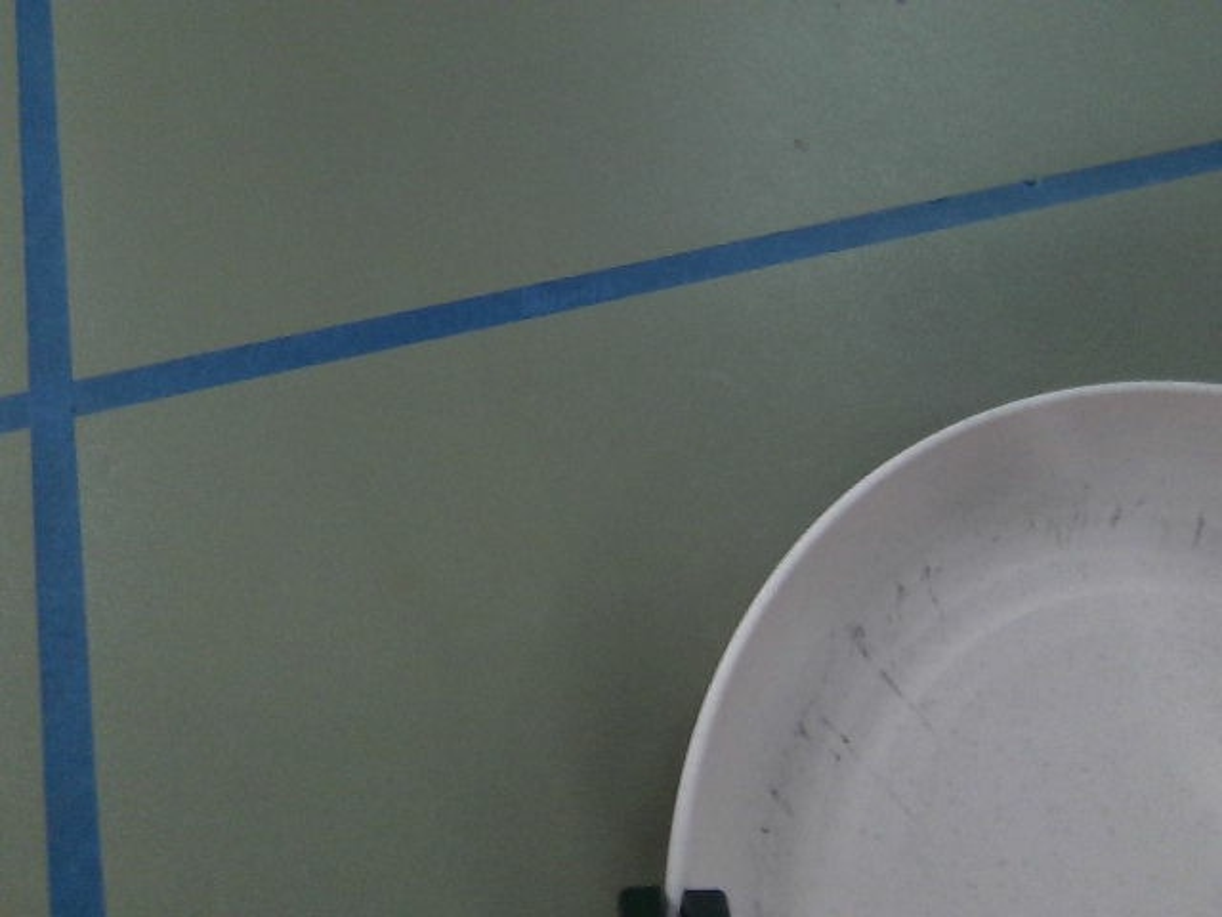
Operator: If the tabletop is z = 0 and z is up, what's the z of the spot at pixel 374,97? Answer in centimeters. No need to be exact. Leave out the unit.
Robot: 0
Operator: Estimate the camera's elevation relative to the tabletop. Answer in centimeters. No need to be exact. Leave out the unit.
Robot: 20
